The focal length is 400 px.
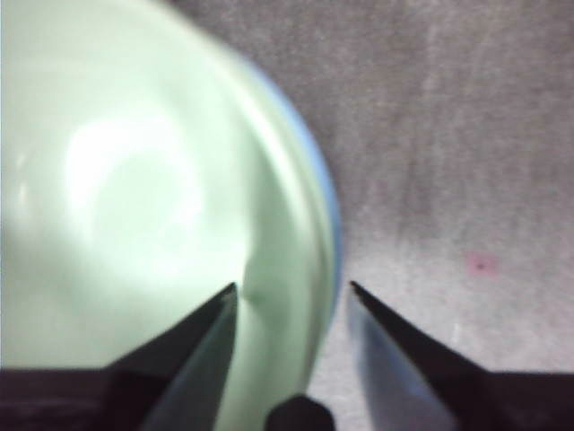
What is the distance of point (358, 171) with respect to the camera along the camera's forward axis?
16.2 centimetres

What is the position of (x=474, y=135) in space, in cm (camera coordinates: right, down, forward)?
(6.6, -2.9, 14.9)

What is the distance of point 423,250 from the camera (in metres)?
0.159

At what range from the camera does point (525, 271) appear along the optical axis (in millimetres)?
150

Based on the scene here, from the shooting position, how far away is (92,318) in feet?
0.579

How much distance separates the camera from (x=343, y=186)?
0.165 m

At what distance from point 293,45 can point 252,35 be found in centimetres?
1.9

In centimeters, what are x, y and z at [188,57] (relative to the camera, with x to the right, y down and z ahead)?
(-4.0, -5.9, 15.3)

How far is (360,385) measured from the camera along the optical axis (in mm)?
174

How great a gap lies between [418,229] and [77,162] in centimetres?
14.4

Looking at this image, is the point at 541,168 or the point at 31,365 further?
the point at 31,365

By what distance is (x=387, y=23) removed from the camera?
0.152m

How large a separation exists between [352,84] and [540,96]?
0.216 feet

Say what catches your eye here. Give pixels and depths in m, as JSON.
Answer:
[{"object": "stacked bowls", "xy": [162, 197], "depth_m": 0.171}]

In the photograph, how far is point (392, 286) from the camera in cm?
16.4

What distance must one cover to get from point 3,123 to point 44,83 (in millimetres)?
26

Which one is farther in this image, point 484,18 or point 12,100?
point 12,100

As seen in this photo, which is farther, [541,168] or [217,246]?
[217,246]
